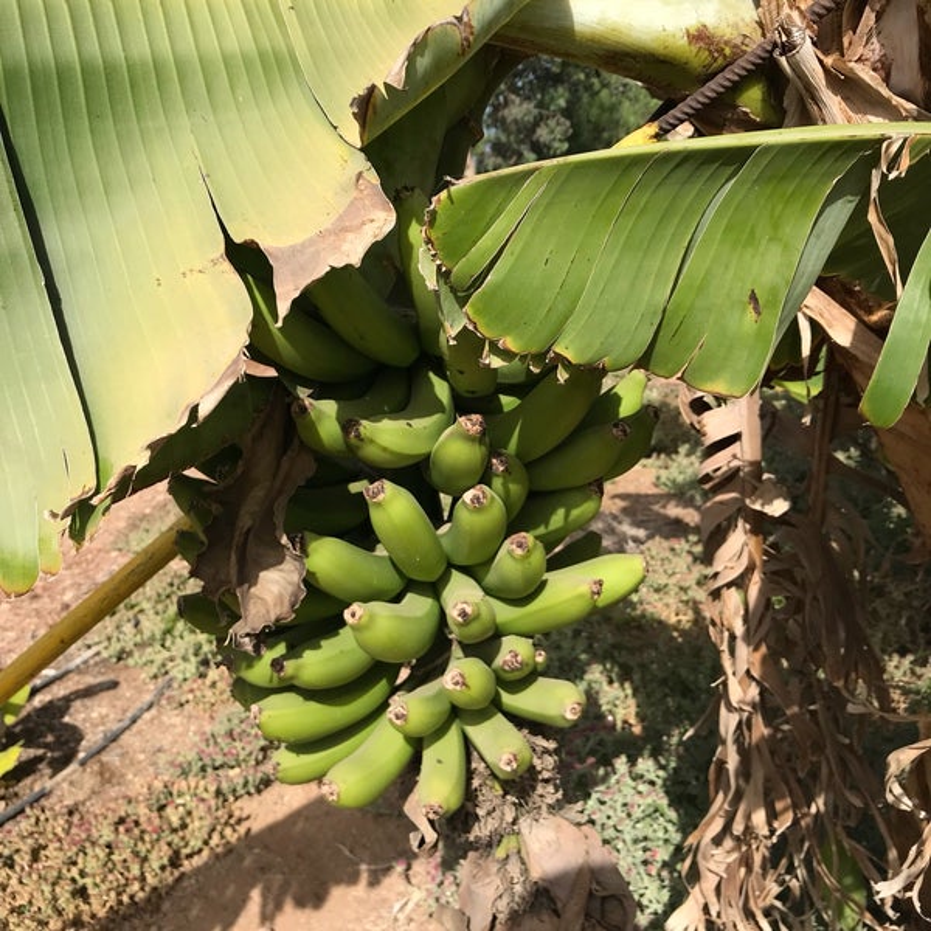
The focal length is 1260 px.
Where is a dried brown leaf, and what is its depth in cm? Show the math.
Pixel: (258, 528)
Opposite edges: (242, 643), (280, 398)
Size in the image = √((280 − 242)² + (643 − 398)²) = 248 px
True size ≈ 21.0 cm
Distance from the camera = focal length × true size ÷ size in the image = 1260 × 21.0 ÷ 248 = 106.7 cm
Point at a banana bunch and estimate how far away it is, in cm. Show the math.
Pixel: (425, 542)
Opposite edges: (411, 202), (421, 807)
Size in the image = √((421 − 411)² + (807 − 202)²) = 605 px
True size ≈ 54.1 cm
Distance from the camera = focal length × true size ÷ size in the image = 1260 × 54.1 ÷ 605 = 112.7 cm
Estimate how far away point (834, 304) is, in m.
1.170
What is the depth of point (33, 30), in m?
0.900
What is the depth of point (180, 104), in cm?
94.5
